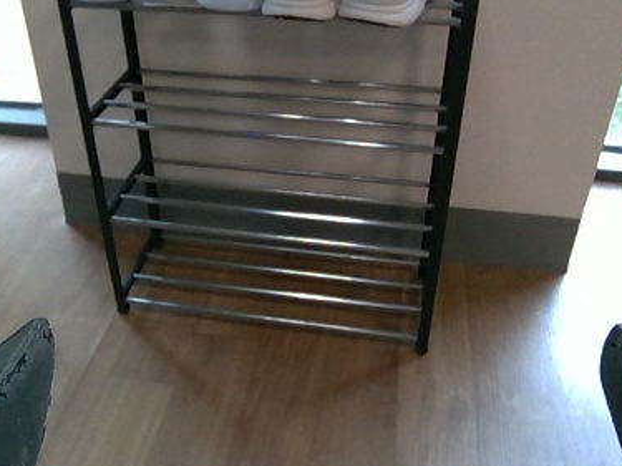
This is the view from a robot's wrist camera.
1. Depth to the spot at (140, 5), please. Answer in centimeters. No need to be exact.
81 cm
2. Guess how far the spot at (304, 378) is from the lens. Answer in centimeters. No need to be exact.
97 cm
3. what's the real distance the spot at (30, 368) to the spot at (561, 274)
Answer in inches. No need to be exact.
46 in
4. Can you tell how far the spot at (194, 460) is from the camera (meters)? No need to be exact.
0.86 m
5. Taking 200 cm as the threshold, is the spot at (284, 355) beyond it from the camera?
no
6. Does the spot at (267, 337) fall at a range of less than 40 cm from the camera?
no
